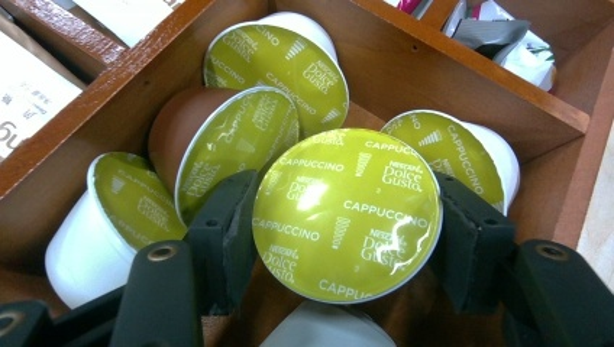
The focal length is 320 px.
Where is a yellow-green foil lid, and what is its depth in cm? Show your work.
Position in the image: (346, 221)
Edges: (254, 216), (440, 216)
Size in pixels = 440 - 254 = 186 px
Physical size: about 4.5 cm
Depth = focal length * physical size / size in pixels = 320 * 4.5 / 186 = 7.7 cm
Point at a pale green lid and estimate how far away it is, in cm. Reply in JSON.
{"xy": [248, 132], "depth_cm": 9.4}
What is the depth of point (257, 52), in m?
0.101
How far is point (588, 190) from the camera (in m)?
0.088
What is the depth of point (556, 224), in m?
0.084
